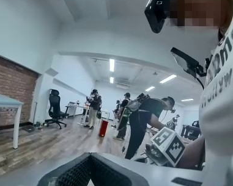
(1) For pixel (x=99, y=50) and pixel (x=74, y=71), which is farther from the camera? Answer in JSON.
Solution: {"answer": "pixel (x=74, y=71)"}
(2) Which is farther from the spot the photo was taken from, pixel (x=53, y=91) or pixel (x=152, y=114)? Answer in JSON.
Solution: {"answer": "pixel (x=53, y=91)"}
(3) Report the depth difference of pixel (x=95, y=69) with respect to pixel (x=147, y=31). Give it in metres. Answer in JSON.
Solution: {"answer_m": 3.07}
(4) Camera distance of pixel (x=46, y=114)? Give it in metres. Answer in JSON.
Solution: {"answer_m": 2.31}
